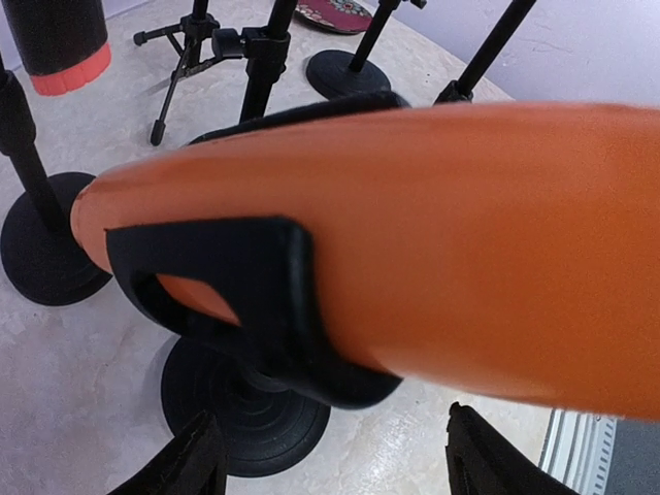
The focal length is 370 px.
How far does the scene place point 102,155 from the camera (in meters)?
0.272

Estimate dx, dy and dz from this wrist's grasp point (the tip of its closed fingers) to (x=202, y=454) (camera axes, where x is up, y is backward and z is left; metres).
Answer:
(-0.001, 0.016, 0.034)

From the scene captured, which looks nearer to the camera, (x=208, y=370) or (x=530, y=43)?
(x=208, y=370)

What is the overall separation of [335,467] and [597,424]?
0.318 metres

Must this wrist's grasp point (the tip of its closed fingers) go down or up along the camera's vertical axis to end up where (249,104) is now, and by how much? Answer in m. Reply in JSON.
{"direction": "up", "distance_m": 0.144}

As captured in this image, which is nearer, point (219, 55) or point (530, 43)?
point (219, 55)

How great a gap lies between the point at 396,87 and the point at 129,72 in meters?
0.345

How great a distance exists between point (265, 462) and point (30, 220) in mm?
240

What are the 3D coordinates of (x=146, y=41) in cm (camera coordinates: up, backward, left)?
(24.3, -34.4, 21.7)

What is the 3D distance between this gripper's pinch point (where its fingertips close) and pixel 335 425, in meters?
0.158

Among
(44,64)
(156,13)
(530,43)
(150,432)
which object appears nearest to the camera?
(44,64)

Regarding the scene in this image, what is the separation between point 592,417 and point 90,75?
0.499 m

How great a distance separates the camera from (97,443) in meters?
0.175

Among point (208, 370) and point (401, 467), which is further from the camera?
point (401, 467)

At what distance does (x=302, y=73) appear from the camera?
414mm

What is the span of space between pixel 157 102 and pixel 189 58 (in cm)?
5.7

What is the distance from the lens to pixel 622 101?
1.804 ft

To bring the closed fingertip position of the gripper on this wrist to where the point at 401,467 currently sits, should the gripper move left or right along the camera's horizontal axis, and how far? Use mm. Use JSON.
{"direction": "right", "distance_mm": 51}

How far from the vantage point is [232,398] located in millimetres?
209

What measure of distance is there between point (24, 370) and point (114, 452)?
0.084 meters

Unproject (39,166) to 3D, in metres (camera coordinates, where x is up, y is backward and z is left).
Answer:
(0.047, -0.160, 0.168)

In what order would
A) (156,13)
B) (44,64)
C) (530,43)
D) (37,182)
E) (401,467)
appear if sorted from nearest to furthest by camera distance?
(44,64) < (37,182) < (401,467) < (156,13) < (530,43)

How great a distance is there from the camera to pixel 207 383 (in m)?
0.208

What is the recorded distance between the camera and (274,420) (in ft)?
0.696

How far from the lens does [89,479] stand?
0.528 ft

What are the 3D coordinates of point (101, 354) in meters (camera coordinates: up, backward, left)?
(-0.071, -0.203, 0.153)

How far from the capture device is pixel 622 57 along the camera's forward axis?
0.487 meters
